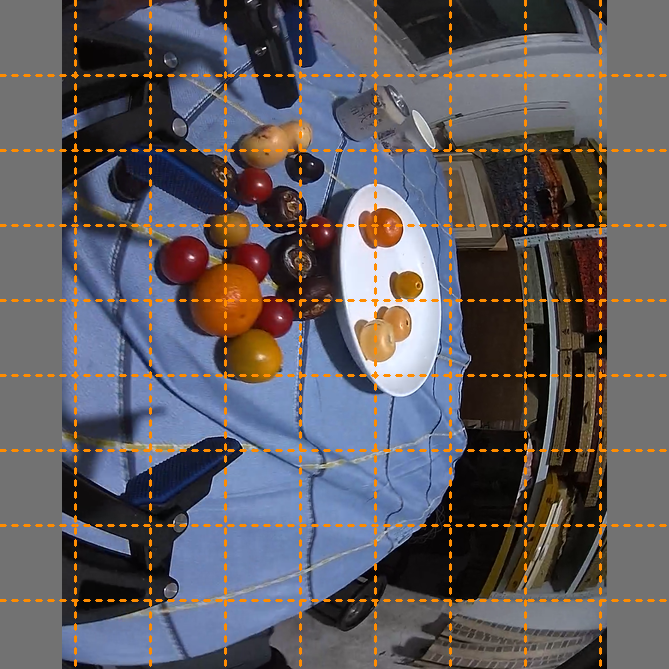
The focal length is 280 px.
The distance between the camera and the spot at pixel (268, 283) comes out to 0.218m.
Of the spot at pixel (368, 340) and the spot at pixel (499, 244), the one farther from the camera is the spot at pixel (499, 244).
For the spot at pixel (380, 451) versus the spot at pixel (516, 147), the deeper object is the spot at pixel (516, 147).
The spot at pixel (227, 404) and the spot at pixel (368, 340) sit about 0.152m from each other.
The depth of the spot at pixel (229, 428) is 0.175m.
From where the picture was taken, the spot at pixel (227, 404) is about 0.177m away.
